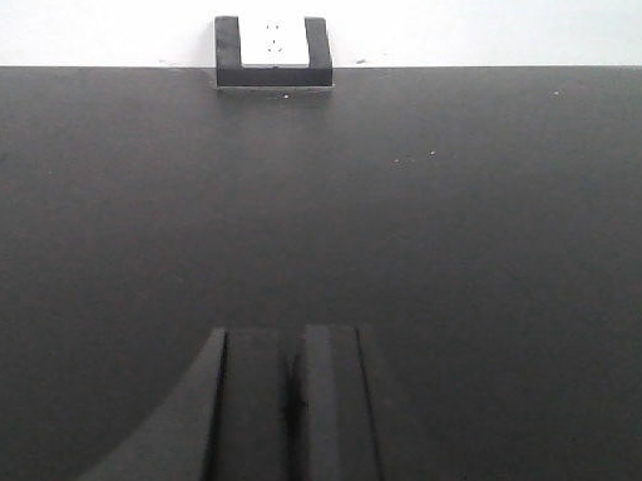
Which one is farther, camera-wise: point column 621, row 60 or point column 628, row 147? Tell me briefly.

Point column 621, row 60 is the more distant one.

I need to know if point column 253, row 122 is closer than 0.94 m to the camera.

Yes.

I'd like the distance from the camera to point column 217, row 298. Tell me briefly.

It's about 0.390 m away.

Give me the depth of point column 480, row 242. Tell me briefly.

Somewhere near 0.470 m.

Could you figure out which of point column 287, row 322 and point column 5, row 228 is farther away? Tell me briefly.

I think point column 5, row 228.

